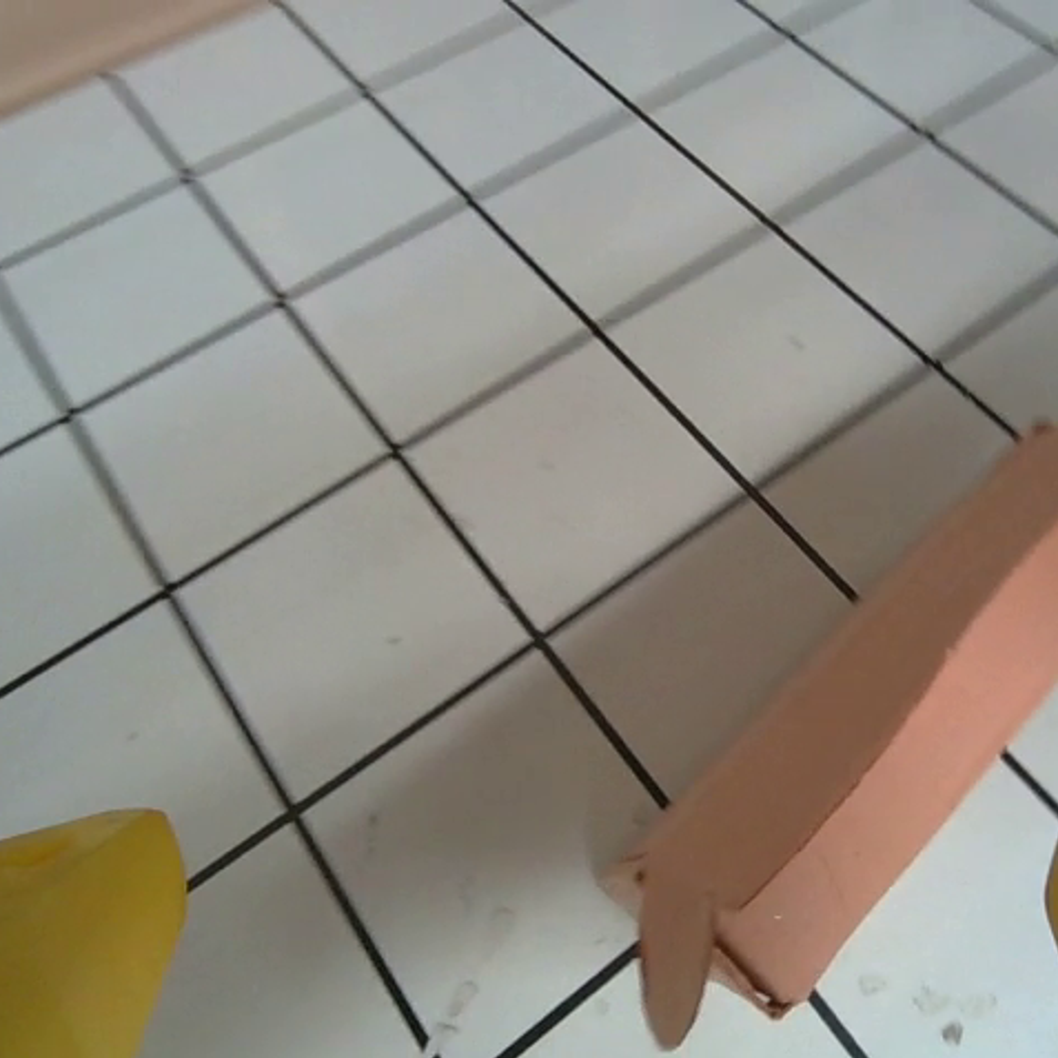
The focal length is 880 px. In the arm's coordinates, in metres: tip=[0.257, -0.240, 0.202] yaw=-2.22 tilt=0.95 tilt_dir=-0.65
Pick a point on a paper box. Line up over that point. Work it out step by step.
Paper box: pixel (939, 715)
Going straight down, the gripper lands at: (613, 950)
Offset right in the image ≈ 0.071 m
Offset up in the image ≈ 0.041 m
Image right, in the arm's axes = (cos(yaw), sin(yaw)) = (cos(-2.22), sin(-2.22)) = (-0.605, -0.797)
Image up, in the arm's axes = (-sin(yaw), cos(yaw)) = (0.797, -0.605)
Move = offset right · image right + offset up · image up = 0.071 · (-0.605, -0.797) + 0.041 · (0.797, -0.605) = (-0.010, -0.081) m
Goal = tip + move = (0.257, -0.240) + (-0.010, -0.081) = (0.247, -0.321) m
Distance to move = √((-0.010)² + (-0.081)²) = 0.082 m
Lined up before the move (within 0.02 m)? 0.082 ≥ 0.02, so no
